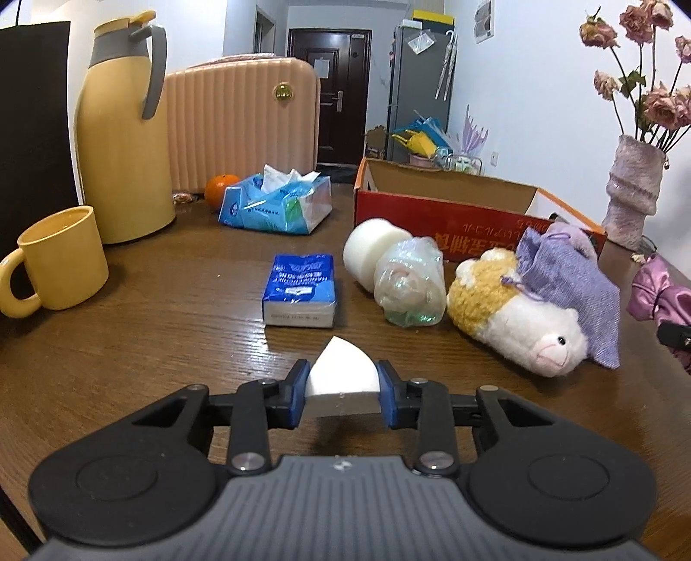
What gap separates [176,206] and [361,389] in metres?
0.494

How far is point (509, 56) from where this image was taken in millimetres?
1317

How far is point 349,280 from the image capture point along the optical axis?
0.303 m

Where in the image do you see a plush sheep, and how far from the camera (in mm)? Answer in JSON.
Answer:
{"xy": [518, 319], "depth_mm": 195}

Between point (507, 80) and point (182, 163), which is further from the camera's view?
point (507, 80)

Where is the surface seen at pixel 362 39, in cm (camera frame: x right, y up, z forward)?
(26.3, 345.8, 350.5)

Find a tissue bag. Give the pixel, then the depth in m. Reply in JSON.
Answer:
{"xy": [277, 203], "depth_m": 0.380}

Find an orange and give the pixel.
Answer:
(220, 188)

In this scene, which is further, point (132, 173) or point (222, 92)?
point (222, 92)

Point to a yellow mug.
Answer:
(61, 259)

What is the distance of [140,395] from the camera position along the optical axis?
16.8cm

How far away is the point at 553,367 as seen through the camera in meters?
0.171

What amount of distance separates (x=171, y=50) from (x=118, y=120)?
2.741 meters

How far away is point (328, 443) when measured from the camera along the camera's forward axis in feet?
0.521

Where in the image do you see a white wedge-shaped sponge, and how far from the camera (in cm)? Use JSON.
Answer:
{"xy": [339, 367], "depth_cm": 13.6}

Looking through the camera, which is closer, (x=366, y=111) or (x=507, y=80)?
(x=507, y=80)

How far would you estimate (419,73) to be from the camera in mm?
2413

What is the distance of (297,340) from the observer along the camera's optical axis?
0.750ft

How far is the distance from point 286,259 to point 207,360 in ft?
0.379

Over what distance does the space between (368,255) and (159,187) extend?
0.308 m

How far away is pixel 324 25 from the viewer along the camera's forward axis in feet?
11.120

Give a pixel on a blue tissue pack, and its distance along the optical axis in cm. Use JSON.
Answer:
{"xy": [300, 289], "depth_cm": 23.6}

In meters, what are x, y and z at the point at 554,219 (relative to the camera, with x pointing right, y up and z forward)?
(0.341, 0.112, 0.435)
